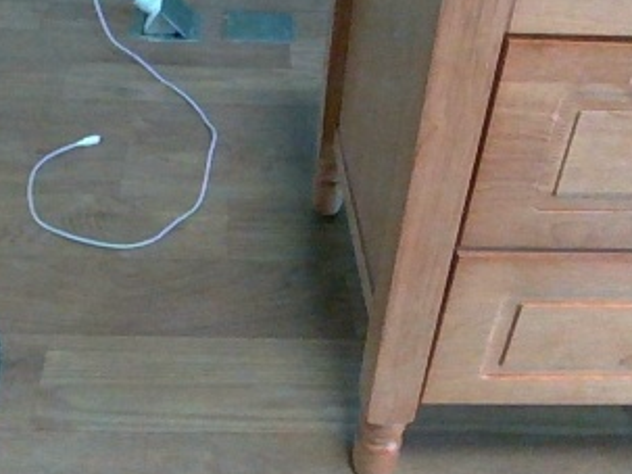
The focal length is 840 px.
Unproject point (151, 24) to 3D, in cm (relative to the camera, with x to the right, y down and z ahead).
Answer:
(-27.8, -35.9, 136.5)

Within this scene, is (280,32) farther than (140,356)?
Yes

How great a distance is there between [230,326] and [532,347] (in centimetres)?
34.6

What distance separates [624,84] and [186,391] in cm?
48.8

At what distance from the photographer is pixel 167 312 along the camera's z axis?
2.840 feet

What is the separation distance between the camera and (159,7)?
138.0 centimetres

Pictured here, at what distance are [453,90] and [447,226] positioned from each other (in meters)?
0.10

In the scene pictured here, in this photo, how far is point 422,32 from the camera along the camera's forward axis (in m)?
0.47

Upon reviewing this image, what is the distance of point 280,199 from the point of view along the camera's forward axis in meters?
1.03

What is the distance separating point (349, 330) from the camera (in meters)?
0.86

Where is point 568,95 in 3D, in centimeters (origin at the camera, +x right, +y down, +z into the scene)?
(14.0, -8.0, 47.2)

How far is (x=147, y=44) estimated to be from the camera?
1.32 meters

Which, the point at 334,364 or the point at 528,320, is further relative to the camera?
the point at 334,364

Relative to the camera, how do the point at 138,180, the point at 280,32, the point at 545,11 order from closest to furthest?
the point at 545,11 < the point at 138,180 < the point at 280,32

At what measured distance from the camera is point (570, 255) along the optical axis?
549mm

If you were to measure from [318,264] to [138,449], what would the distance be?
302mm

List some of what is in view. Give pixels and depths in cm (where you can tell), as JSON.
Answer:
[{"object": "thin white cable", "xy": [130, 245]}, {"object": "floor socket", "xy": [165, 17], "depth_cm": 136.9}]

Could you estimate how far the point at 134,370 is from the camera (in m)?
0.80
